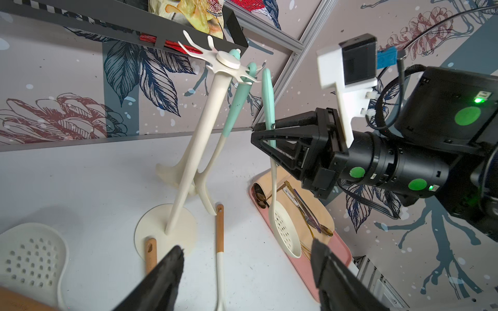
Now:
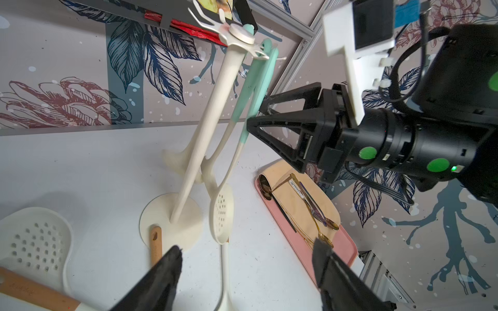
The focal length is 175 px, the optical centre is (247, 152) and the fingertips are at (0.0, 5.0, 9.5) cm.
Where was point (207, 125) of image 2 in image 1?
[198, 141]
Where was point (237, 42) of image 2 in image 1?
[224, 69]
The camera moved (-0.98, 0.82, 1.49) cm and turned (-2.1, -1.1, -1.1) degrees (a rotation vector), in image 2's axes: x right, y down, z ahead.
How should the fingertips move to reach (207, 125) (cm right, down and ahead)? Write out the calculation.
Match in image 1: (198, 141)
Lens distortion: small
Corrected for the turn = (198, 141) rotated by (2.1, 1.1, 1.1) degrees = (202, 134)
Disparity in y = 134 - 125 = 9 px, too small to triangulate
Depth by eye ≈ 23.3 cm
Right of the camera ≈ -5.4 cm
Down from the camera ≈ -3.3 cm
Offset = (right, down, depth) - fingertips = (-5.4, -3.3, 23.3) - (0.0, 5.0, 9.5) = (-5.4, -8.3, 13.8) cm
If I closed now, would that point be between the fingertips? no
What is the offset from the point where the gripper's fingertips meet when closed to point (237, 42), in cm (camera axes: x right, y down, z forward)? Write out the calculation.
Match in image 1: (224, 69)
Lens distortion: small, but non-square pixels can throw off triangulation
Depth by eye ≈ 16.1 cm
Right of the camera ≈ -0.9 cm
Down from the camera ≈ -9.4 cm
Offset = (right, down, depth) - fingertips = (-0.9, -9.4, 16.1) - (0.0, 5.0, 9.5) = (-0.9, -14.4, 6.6) cm
If I closed now, would that point be between the fingertips? no
